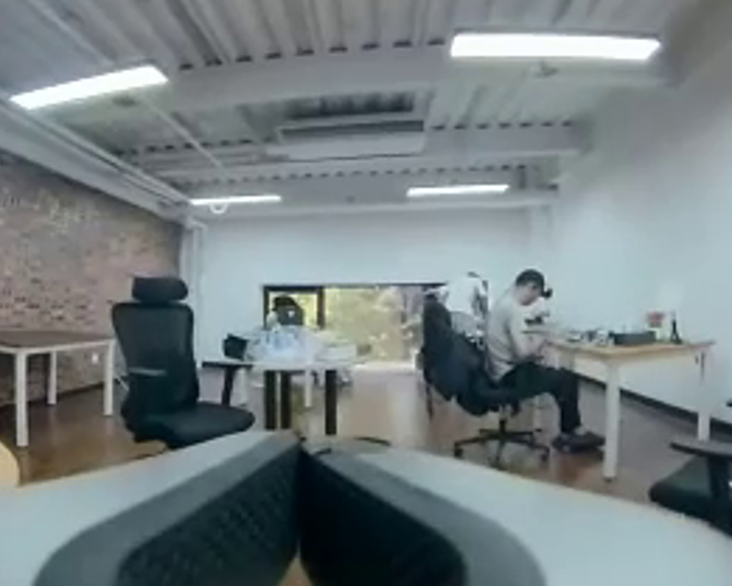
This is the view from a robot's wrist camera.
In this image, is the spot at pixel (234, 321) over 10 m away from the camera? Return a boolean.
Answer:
false
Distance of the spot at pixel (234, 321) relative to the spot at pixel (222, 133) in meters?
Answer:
2.78
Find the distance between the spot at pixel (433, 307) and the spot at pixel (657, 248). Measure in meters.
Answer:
2.25
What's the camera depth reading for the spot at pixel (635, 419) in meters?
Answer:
3.43
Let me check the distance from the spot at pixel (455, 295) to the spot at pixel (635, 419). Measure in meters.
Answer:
2.56
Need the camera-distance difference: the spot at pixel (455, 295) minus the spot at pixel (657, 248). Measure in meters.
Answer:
1.98
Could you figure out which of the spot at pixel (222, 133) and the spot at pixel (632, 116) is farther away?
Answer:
spot at pixel (222, 133)
